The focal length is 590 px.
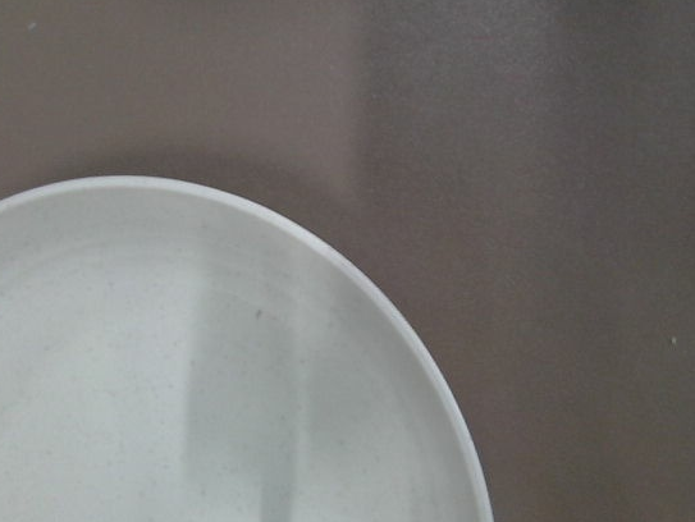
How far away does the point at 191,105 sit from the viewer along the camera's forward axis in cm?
18.7

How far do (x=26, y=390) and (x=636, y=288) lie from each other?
0.18 meters

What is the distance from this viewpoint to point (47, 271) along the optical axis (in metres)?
0.18

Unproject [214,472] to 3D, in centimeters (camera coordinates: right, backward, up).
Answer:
(-3.9, -17.6, -6.2)

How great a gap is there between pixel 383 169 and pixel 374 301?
0.141ft

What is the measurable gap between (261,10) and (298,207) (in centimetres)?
6.3

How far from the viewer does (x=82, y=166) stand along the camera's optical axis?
194mm

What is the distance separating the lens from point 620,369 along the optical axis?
15.8 centimetres

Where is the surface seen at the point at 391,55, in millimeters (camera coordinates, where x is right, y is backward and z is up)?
(13, -174, 61)

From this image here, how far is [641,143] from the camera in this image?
159 millimetres

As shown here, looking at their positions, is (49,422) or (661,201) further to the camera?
(49,422)

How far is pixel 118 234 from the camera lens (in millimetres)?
175

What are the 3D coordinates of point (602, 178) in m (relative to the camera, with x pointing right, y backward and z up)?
(0.071, -0.161, 0.023)

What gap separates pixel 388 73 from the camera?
17.4cm

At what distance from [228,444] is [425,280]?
0.247 feet

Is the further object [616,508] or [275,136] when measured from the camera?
[275,136]

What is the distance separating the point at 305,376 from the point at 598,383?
81 millimetres

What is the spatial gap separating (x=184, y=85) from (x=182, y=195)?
1.72 inches

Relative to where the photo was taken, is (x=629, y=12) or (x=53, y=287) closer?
(x=629, y=12)

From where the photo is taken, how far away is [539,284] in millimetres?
163

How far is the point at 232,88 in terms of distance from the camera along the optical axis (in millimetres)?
184
